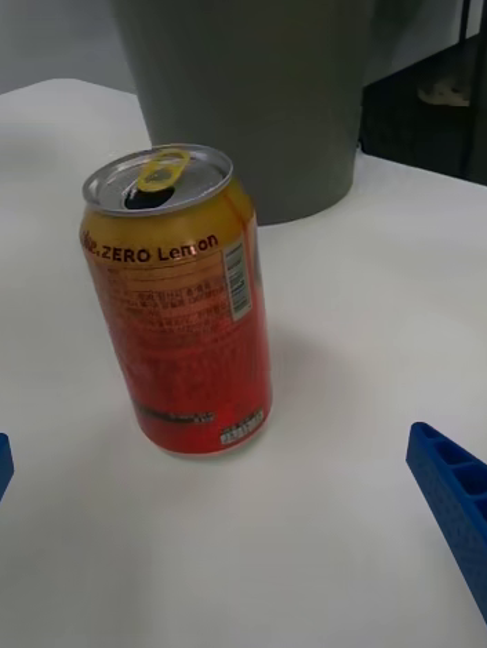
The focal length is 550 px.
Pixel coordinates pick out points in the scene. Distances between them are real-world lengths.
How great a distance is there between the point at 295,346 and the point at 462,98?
266.1cm

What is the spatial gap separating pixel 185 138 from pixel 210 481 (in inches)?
9.57

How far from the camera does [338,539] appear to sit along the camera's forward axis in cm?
21.4

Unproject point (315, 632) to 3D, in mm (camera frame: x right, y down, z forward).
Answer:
(24, 103, 189)

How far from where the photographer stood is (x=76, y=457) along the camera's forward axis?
0.832 feet

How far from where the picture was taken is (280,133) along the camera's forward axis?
1.169ft

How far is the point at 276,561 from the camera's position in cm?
20.9

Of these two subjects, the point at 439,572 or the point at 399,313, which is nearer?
the point at 439,572

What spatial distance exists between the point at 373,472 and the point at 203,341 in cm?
9.6

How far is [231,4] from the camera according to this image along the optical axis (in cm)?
29.9

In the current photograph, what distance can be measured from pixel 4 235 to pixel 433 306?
340 millimetres

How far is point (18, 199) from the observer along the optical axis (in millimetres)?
499

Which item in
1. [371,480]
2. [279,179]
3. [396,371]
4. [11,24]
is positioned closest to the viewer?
[371,480]

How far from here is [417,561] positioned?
0.672 ft

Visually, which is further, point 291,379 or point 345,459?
point 291,379

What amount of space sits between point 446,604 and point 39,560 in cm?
15.0

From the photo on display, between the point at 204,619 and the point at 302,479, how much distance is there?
68mm

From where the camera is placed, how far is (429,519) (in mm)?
217

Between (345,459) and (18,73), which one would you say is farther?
(18,73)

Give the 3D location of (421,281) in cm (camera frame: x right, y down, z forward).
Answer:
(10.7, -2.6, 33.3)

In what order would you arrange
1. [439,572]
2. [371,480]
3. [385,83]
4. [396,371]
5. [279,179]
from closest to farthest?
[439,572]
[371,480]
[396,371]
[279,179]
[385,83]

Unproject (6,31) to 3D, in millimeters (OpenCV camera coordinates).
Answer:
(-693, -858, 1484)

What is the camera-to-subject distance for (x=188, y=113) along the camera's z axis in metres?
0.358
